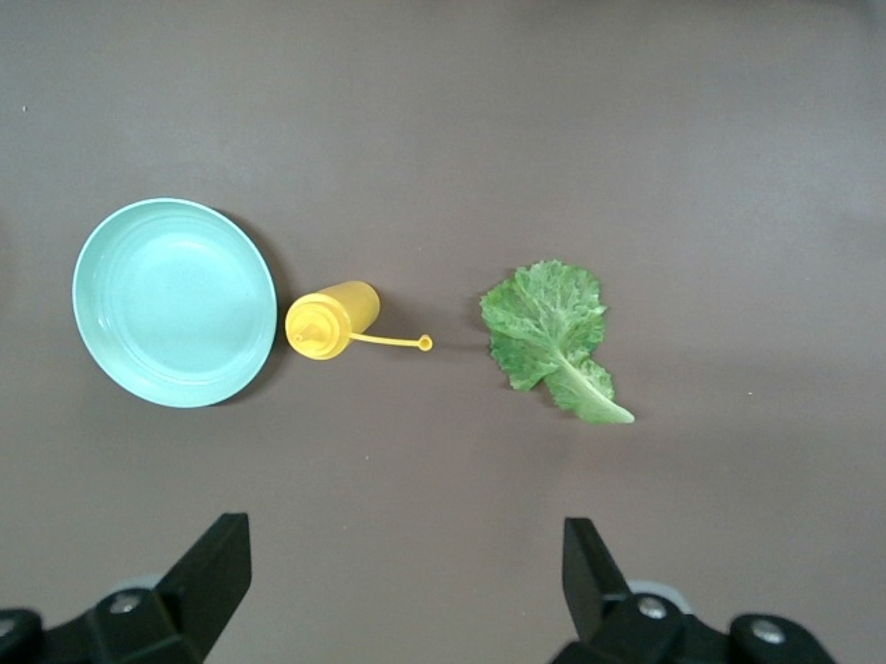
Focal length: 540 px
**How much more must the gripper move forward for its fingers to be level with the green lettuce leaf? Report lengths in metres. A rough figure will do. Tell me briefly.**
The green lettuce leaf: 0.33m.

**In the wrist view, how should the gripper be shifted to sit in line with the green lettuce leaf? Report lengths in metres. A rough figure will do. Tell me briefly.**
Jog 0.10m to the right and 0.04m up.

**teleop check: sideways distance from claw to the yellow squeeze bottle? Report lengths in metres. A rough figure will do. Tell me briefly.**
Should be 0.07m to the left.

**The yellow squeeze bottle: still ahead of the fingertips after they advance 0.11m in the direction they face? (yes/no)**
yes

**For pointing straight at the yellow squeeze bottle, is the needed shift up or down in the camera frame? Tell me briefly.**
Direction: up.

